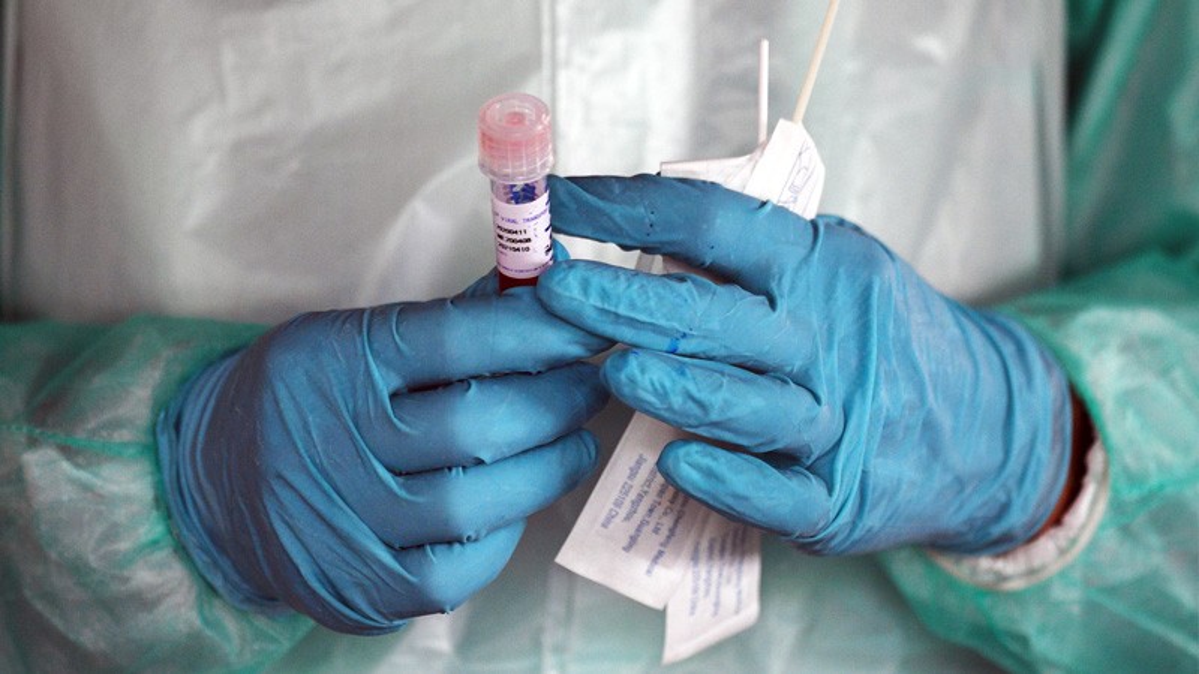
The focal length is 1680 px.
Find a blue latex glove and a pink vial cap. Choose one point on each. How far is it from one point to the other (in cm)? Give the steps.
Blue latex glove: pixel (816, 373), depth ≈ 47.3 cm
Pink vial cap: pixel (514, 138), depth ≈ 41.3 cm
Difference across the image ≈ 10.1 cm
Depth difference = 47.3 − 41.3 = 6.0 cm
Total distance = √(difference across the image² + depth difference²) = √(10.1² + 6.0²) = 11.7 cm
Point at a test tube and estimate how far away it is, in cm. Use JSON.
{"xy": [517, 184], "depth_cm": 42.4}
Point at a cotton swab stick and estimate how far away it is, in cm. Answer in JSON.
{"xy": [763, 89], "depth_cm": 46.9}
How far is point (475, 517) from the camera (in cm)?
46.2
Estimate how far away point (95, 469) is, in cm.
48.7
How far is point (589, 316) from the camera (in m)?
0.45
